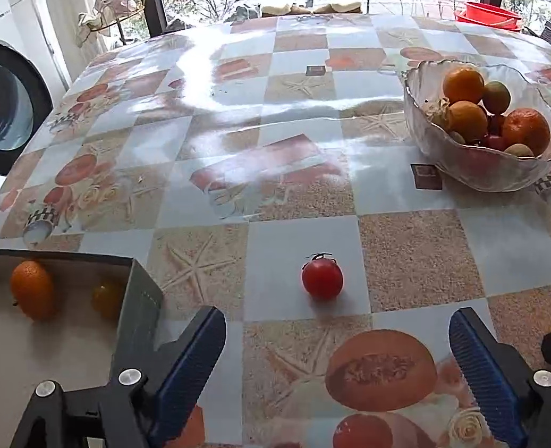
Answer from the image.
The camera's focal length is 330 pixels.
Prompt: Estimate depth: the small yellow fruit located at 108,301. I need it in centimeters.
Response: 16.1 cm

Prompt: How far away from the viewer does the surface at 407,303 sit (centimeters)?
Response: 15.5 cm

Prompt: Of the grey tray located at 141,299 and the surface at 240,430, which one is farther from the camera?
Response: the grey tray located at 141,299

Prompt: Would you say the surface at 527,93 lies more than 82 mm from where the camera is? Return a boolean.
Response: true

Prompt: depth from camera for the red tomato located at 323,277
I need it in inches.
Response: 6.1 in

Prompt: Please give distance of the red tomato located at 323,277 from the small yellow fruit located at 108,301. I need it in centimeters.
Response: 11.7 cm

